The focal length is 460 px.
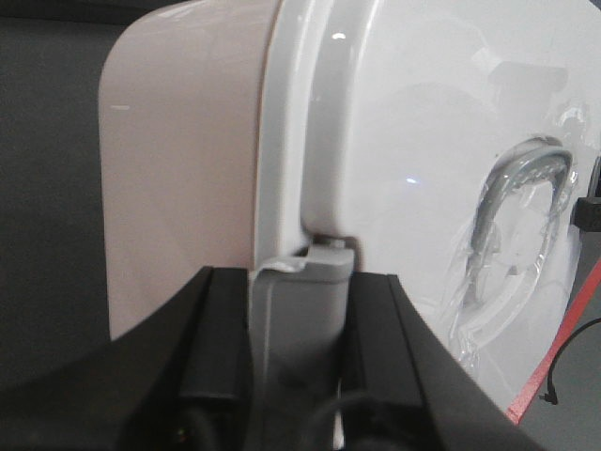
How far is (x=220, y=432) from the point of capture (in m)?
0.074

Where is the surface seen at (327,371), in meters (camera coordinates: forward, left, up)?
(0.105, -0.009, -0.038)

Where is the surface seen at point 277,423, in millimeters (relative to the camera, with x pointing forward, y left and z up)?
(109, 3, -51)

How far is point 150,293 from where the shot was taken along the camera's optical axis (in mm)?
170

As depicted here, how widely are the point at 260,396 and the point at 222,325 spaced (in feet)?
0.090

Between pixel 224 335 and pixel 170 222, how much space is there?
0.215ft

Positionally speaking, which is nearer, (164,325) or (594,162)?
(164,325)

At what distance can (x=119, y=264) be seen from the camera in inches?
7.18

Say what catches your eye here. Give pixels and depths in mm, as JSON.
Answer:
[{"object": "latch", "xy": [297, 328], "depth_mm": 103}]

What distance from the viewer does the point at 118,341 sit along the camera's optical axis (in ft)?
0.267

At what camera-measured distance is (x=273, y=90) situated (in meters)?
0.108

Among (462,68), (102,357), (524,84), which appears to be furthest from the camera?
(524,84)

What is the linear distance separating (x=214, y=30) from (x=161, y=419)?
9.7 centimetres

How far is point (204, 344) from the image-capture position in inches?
3.40

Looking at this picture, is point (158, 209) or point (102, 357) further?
point (158, 209)

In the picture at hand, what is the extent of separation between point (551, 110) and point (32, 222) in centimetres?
51.9

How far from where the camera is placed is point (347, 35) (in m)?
0.108

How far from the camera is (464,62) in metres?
0.139
